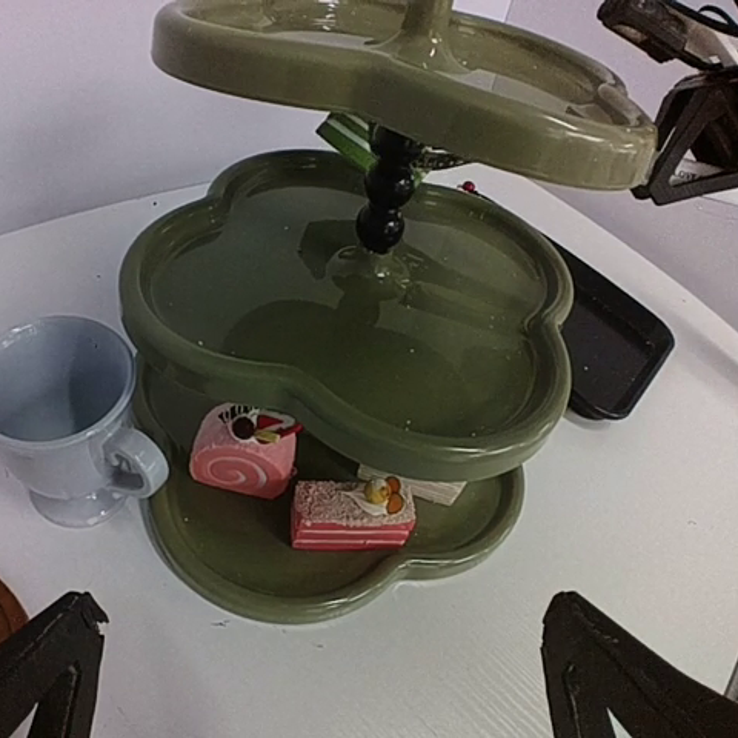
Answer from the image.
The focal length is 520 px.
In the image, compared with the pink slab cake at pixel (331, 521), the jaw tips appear lower.
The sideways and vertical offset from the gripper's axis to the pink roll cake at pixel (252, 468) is 4.0 centimeters left and 9.0 centimeters down.
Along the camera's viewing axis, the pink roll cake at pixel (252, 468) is 28.6 centimeters out.
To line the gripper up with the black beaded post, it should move 2.8 centimeters right and 6.3 centimeters up.
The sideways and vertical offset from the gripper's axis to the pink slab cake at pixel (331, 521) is 0.3 centimeters right and 10.6 centimeters down.
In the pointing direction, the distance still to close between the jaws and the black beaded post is 17.1 centimeters.
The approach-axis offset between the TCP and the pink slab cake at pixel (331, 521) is 14.5 centimeters.
